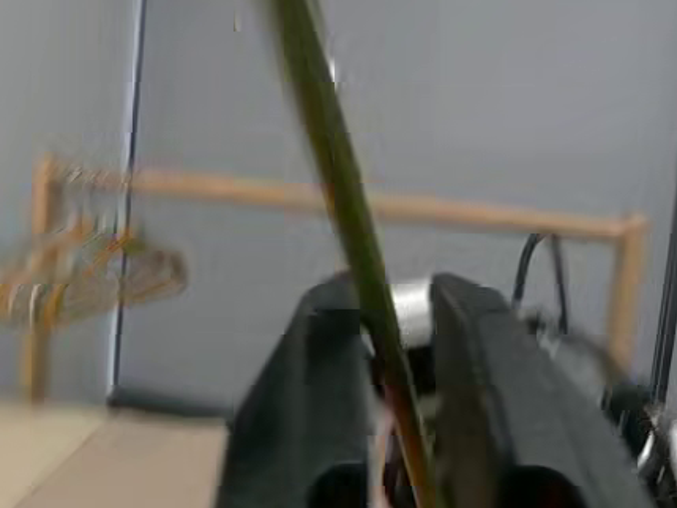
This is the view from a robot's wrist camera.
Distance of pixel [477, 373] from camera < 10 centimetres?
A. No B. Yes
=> B. Yes
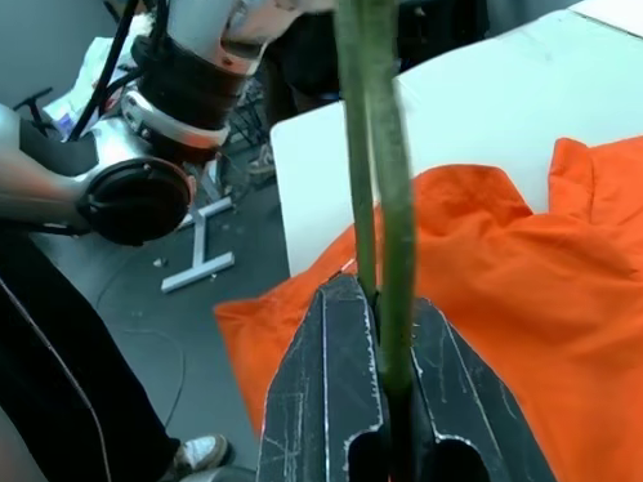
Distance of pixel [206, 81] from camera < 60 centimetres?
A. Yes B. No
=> A. Yes
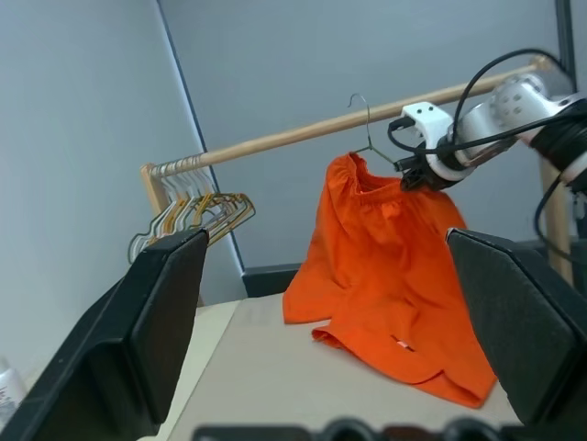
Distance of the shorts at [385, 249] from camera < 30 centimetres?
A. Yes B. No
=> B. No
